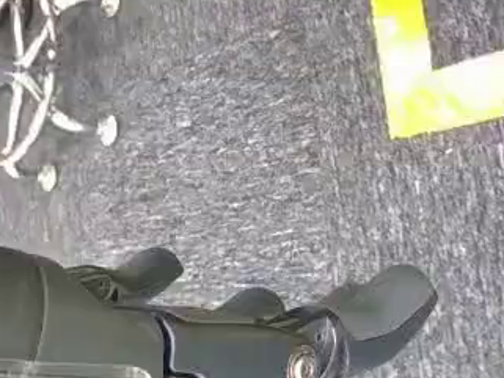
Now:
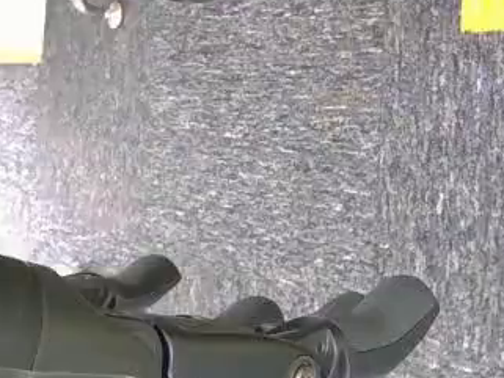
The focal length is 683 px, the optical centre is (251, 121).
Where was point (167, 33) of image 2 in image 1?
[103, 187]
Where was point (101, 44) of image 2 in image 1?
[36, 208]
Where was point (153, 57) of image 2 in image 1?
[91, 213]
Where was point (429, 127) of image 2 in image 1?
[377, 236]
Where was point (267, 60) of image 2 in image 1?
[208, 197]
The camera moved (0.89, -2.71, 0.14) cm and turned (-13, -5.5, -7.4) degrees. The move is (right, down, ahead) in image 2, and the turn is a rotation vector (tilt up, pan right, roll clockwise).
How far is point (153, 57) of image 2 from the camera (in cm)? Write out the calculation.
In image 1: (91, 213)
Lens distortion: small
Without the rotation = (91, 213) rotated by (13, 5.5, 7.4) degrees = (159, 41)
Shift in y = 41 − 57 = -16 px
Pixels from centre = 41 − 121 = -80 px
Depth = (focal length × move down − pixels from centre × move ahead) / shift = (683 × (-2.71) − (-80) × 0.14) / (-16) = (-1850.93 − (-11.2)) / (-16) = -1839.73 / (-16) = 115.0 cm
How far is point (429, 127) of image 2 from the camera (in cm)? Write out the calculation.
In image 1: (377, 236)
Lens distortion: small
Without the rotation = (377, 236) rotated by (13, 5.5, 7.4) degrees = (438, 101)
Shift in y = 101 − 127 = -26 px
Pixels from centre = 101 − 121 = -20 px
Depth = (focal length × move down − pixels from centre × move ahead) / shift = (683 × (-2.71) − (-20) × 0.14) / (-26) = (-1850.93 − (-2.8)) / (-26) = -1848.13 / (-26) = 71.1 cm
